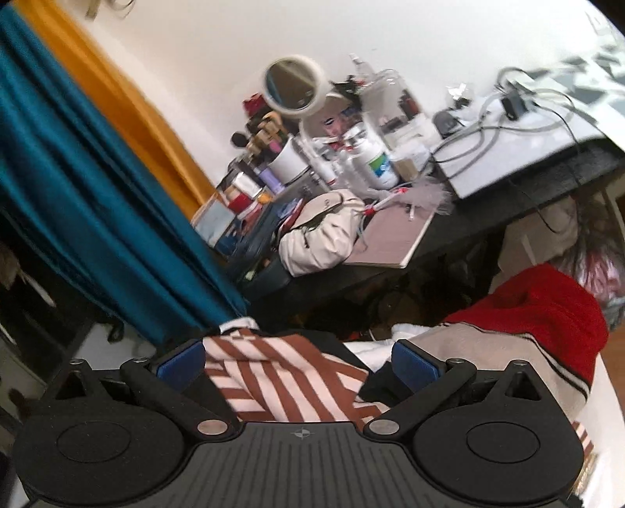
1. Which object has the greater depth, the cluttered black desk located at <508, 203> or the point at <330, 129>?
the point at <330, 129>
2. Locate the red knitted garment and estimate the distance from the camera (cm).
<547, 313>, 35.0 cm
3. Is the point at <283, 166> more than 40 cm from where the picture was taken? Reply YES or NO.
YES
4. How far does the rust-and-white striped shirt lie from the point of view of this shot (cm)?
34.0 cm
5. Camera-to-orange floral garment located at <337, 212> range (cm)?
I can't tell, because I don't see any orange floral garment.
